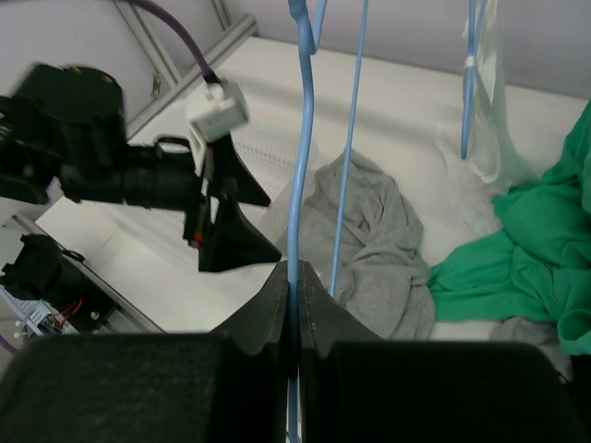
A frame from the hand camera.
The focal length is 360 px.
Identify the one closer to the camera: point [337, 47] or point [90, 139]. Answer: Of point [337, 47] and point [90, 139], the one in front from the camera's view is point [90, 139].
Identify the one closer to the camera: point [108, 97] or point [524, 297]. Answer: Of point [108, 97] and point [524, 297], the one in front from the camera's view is point [108, 97].
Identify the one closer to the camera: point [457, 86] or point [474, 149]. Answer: Of point [457, 86] and point [474, 149], the one in front from the camera's view is point [474, 149].
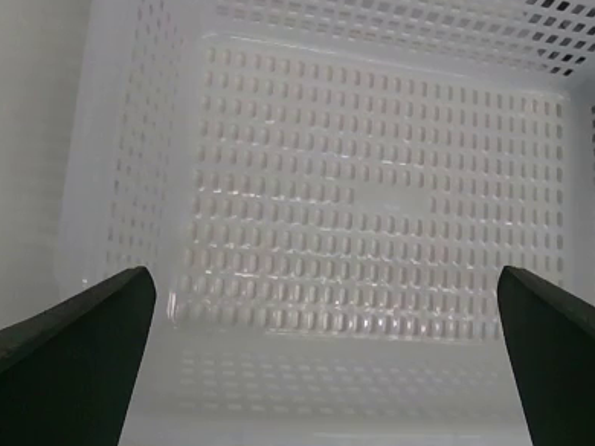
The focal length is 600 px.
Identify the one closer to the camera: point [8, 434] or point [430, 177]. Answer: Of point [8, 434] and point [430, 177], the one in front from the camera's view is point [8, 434].
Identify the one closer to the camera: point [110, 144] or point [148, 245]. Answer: Of point [110, 144] and point [148, 245], the one in front from the camera's view is point [110, 144].
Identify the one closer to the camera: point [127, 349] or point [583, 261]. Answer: Of point [127, 349] and point [583, 261], the one in front from the camera's view is point [127, 349].
